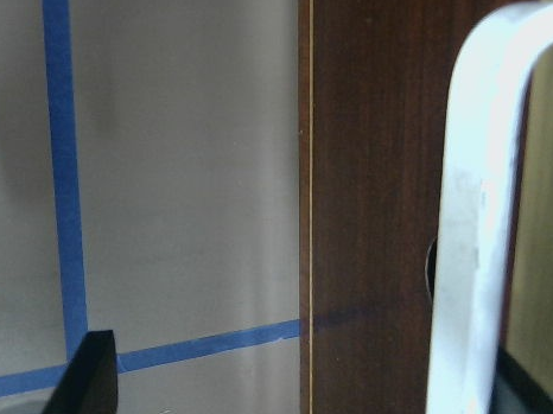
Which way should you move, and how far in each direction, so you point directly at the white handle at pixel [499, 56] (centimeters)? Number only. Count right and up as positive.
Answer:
4.5, 8.0
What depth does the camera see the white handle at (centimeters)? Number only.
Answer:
12.0
